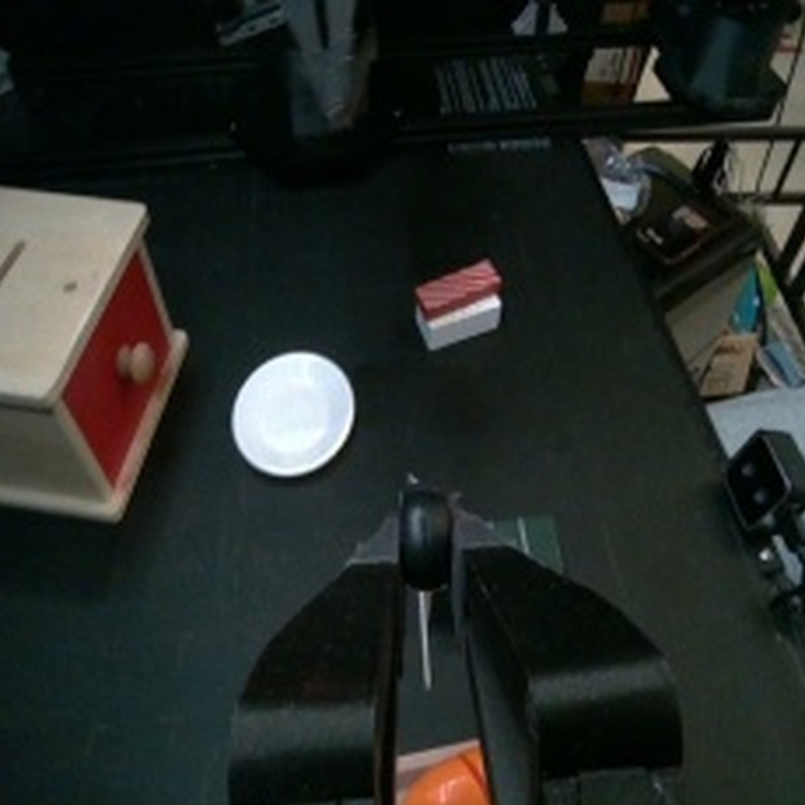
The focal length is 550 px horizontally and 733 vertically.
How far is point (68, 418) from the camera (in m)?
0.347
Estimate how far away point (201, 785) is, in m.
0.321
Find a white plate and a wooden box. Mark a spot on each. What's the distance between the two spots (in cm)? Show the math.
White plate: pixel (292, 414), depth ≈ 44.8 cm
Wooden box: pixel (71, 348), depth ≈ 33.5 cm
Offset in the image plane ≈ 11.7 cm
Depth offset = 44.8 − 33.5 = 11.3 cm
Total distance = √(offset in the image plane² + depth offset²) = √(11.7² + 11.3²) = 16.3 cm
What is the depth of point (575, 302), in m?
0.529
